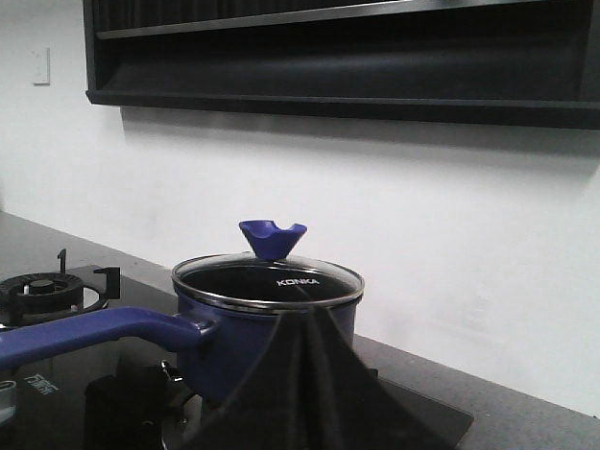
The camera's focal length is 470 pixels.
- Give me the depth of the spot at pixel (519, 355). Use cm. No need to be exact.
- 56 centimetres.
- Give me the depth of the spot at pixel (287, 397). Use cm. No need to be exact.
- 8 centimetres.
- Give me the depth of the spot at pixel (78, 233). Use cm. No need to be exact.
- 115 centimetres.
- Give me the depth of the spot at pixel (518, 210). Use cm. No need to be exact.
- 54 centimetres.
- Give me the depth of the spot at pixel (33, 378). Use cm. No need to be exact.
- 51 centimetres.
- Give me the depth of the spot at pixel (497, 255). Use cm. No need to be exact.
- 56 centimetres.
